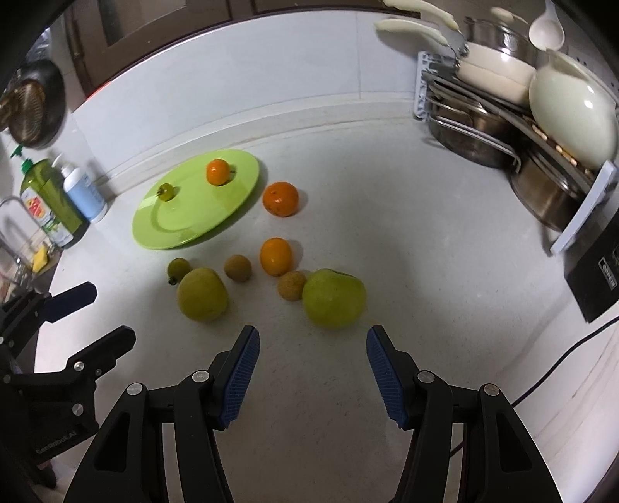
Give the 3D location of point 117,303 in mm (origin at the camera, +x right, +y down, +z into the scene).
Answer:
(-261, 49, 238)

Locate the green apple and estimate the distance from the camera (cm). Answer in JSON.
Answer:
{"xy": [334, 298], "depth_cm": 17.2}

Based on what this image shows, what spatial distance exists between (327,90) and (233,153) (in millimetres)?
222

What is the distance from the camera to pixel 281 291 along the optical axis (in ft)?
0.685

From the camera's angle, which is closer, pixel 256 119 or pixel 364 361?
pixel 364 361

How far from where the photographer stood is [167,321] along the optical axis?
0.718 feet

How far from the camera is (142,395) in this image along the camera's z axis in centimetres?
5.8

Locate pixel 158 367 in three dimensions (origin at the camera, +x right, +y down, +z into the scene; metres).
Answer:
(-0.157, 0.103, 0.190)

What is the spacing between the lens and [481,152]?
11.71 inches

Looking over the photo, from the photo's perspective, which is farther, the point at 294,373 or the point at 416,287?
the point at 416,287

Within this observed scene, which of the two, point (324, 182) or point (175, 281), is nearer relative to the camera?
point (175, 281)

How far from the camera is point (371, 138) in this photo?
0.374 m

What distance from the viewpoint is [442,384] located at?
0.221 feet

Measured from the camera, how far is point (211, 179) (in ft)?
1.018

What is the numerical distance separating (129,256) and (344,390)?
0.341 metres

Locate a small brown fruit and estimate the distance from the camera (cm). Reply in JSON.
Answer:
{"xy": [292, 285], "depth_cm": 20.5}

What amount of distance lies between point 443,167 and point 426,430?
15.02 inches

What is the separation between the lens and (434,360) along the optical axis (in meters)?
0.174

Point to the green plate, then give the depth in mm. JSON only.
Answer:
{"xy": [186, 228], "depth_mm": 282}

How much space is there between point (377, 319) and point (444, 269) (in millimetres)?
92
